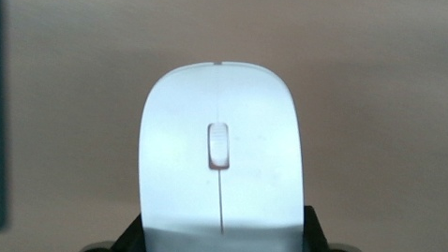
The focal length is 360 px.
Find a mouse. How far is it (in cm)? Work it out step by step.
Location: (220, 162)
Endpoints: (140, 189), (302, 189)
Apparent span = 302 − 140 = 162 px
Real span ≈ 5.9 cm
Distance from the camera = focal length × real span / apparent span = 360 × 5.9 / 162 = 13.1 cm
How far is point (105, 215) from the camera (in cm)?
28.4
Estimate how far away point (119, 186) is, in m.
0.279
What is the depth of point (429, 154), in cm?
26.5
